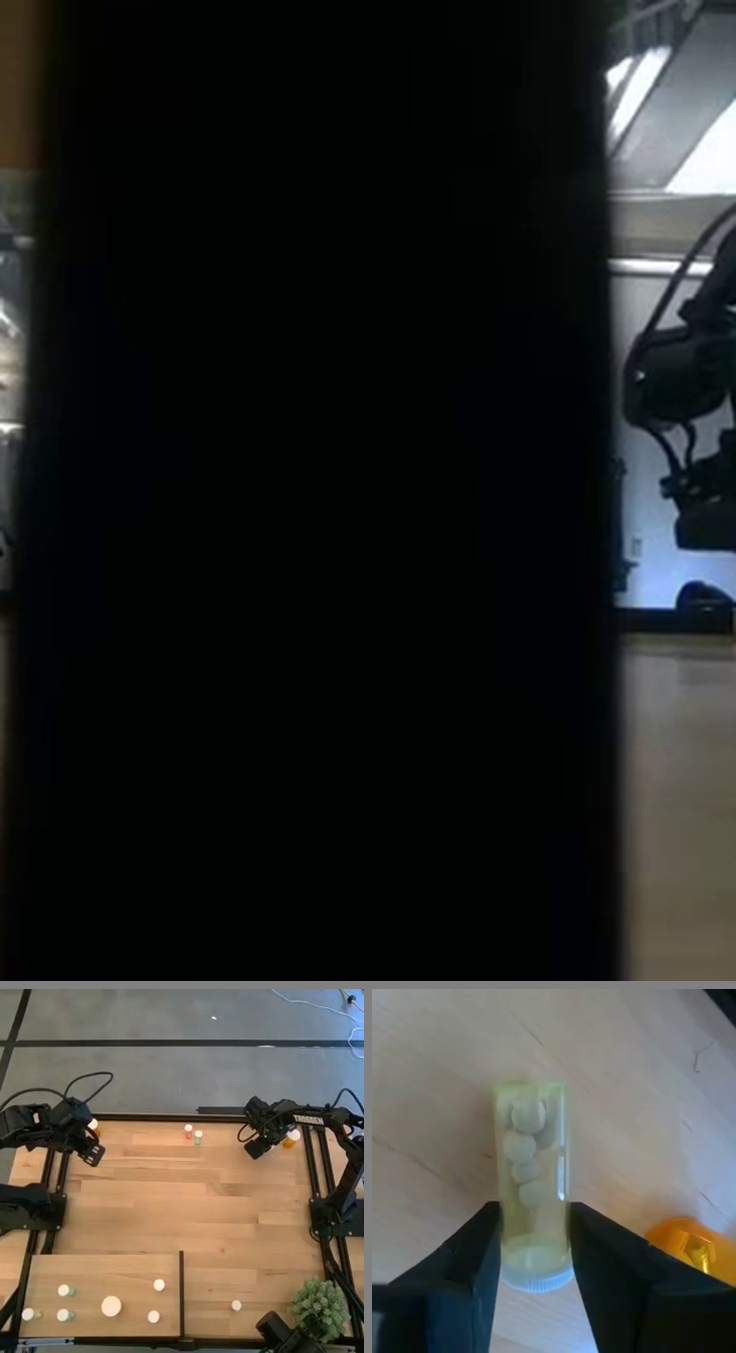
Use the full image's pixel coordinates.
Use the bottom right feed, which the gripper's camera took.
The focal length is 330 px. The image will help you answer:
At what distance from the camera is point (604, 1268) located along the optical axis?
8.0 centimetres

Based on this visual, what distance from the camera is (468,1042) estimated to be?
0.090 metres

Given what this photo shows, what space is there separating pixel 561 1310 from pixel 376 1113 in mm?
105

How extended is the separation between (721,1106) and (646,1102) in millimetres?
33

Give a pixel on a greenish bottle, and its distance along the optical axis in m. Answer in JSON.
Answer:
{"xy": [530, 1162], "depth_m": 0.102}

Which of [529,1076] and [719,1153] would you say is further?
[719,1153]

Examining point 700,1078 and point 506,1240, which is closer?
point 506,1240

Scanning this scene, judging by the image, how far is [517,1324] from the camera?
0.130 meters

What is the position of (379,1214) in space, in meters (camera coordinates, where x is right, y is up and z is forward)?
(-0.054, -0.013, 0.094)

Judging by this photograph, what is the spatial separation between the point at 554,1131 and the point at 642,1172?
4.5 centimetres

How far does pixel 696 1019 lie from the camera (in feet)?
0.392

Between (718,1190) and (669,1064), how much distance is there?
0.059 metres

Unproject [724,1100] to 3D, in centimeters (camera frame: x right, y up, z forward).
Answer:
(6.3, 2.7, 13.5)

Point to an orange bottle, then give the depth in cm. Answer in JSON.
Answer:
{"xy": [693, 1246], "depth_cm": 14.2}

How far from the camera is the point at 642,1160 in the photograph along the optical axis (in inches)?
5.06

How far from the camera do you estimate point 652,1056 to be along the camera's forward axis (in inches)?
4.60

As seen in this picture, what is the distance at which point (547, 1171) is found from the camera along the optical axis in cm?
10.4

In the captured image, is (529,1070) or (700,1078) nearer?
(529,1070)

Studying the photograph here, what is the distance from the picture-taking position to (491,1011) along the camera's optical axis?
0.297 ft
